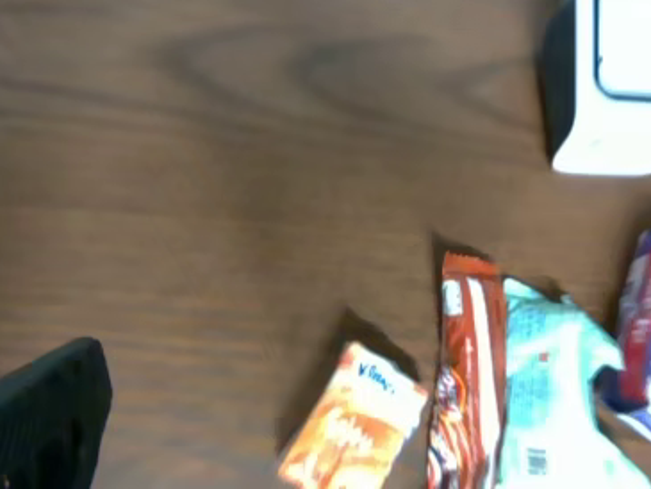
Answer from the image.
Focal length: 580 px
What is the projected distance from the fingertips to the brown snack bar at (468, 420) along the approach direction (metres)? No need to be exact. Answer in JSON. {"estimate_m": 0.15}
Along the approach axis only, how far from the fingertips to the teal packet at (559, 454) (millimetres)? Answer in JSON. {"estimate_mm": 132}
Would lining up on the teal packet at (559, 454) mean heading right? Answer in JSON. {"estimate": true}
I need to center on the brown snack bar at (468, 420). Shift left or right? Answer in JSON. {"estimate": "right"}
